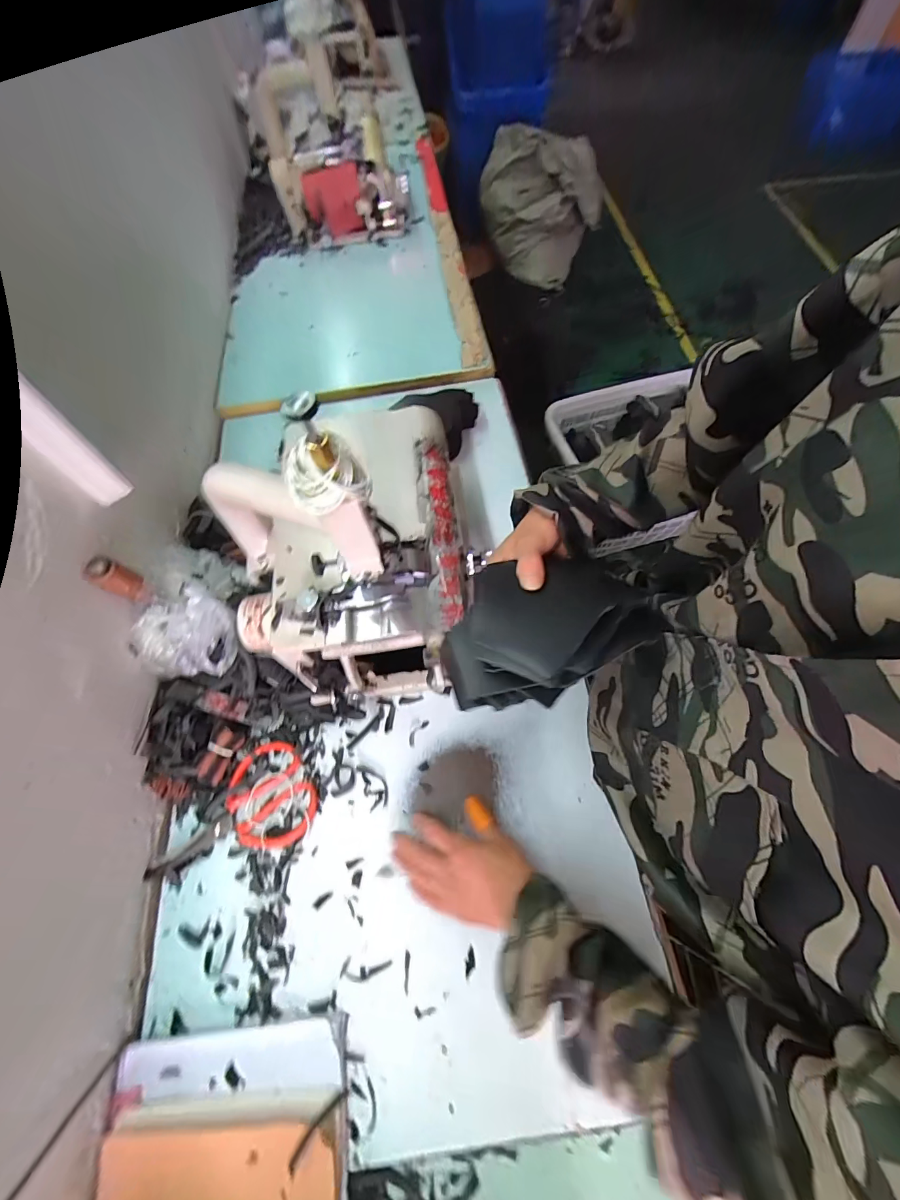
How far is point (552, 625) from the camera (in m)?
0.316
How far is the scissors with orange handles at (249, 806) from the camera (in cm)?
50.1
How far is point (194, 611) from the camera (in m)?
0.499
